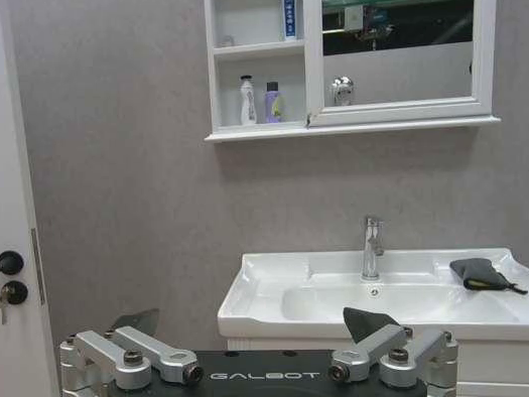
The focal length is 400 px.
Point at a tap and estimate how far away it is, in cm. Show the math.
Location: (374, 250)
Edge pixels: (372, 280), (374, 217)
Apparent span = √((374 − 372)² + (280 − 217)²) = 63 px
Physical span ≈ 19.1 cm
Distance from the camera = focal length × physical span / apparent span = 400 × 19.1 / 63 = 121.3 cm
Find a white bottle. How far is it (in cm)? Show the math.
Location: (248, 113)
Edge pixels: (248, 75), (248, 124)
Apparent span = 124 − 75 = 49 px
Physical span ≈ 14.5 cm
Distance from the camera = focal length × physical span / apparent span = 400 × 14.5 / 49 = 118.4 cm
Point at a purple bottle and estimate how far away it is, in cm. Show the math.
Location: (273, 96)
Edge pixels: (273, 82), (273, 122)
Apparent span = 122 − 82 = 40 px
Physical span ≈ 11.7 cm
Distance from the camera = focal length × physical span / apparent span = 400 × 11.7 / 40 = 117.0 cm
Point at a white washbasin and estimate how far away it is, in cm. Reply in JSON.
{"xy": [286, 295], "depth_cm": 108.6}
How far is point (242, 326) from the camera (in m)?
0.852
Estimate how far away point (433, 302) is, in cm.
108.6
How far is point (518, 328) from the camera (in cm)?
73.6
